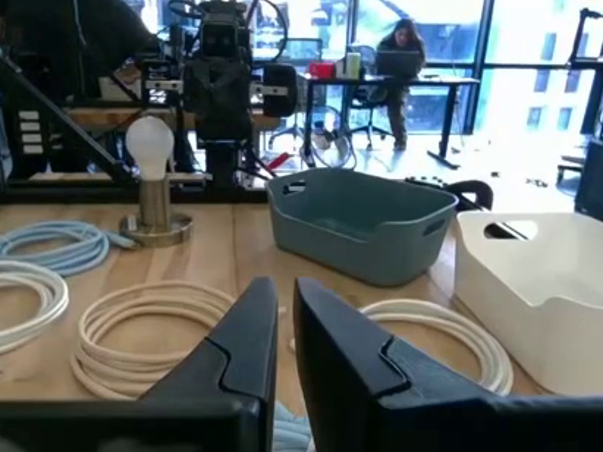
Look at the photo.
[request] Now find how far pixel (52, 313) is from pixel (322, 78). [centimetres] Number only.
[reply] 346.0
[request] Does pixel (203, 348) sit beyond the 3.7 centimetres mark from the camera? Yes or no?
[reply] yes
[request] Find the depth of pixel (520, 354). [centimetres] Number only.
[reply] 40.6
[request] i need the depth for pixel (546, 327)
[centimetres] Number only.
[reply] 36.9
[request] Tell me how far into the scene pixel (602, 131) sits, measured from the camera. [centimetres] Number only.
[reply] 340.8
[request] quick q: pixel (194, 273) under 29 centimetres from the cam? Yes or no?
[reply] no
